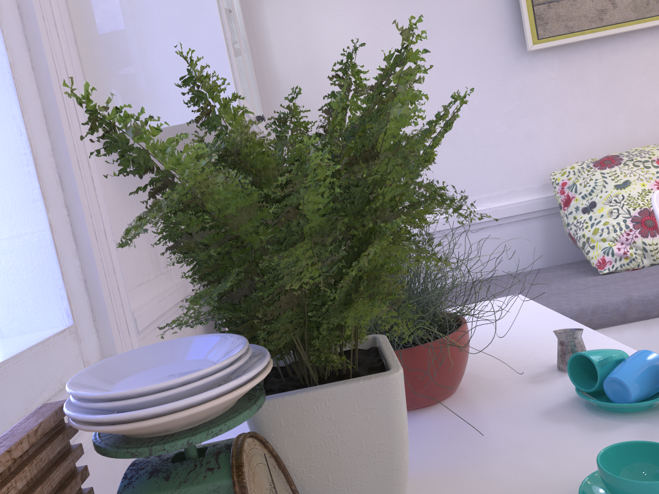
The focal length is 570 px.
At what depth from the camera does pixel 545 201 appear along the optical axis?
2498 mm

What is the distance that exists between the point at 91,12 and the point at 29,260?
0.70m

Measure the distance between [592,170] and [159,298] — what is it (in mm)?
1728

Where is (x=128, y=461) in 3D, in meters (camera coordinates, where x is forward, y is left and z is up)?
(1.31, 0.46, -0.49)

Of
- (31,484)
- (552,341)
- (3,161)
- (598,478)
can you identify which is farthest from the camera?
(3,161)

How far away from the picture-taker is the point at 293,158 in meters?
0.65

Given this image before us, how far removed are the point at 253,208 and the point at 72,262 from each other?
3.16 ft

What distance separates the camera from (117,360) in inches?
19.8

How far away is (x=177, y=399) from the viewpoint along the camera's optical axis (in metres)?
0.42

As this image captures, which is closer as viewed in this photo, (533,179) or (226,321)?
(226,321)

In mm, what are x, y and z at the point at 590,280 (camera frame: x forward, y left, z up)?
(2029, -928, -118)

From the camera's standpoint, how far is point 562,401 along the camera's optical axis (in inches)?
32.1

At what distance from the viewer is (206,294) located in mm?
505

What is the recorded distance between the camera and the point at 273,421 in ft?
1.81

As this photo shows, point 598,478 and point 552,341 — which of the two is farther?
point 552,341

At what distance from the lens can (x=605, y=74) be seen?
8.13 feet

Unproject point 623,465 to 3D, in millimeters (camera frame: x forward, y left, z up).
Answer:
(568, -292, -218)

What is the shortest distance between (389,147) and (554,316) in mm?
923

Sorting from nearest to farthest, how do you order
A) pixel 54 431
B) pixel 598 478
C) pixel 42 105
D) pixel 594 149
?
pixel 54 431 → pixel 598 478 → pixel 42 105 → pixel 594 149

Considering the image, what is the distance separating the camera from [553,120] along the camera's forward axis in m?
2.49

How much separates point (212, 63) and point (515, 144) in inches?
58.7

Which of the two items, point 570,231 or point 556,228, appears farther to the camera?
point 556,228

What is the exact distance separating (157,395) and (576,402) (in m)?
0.63
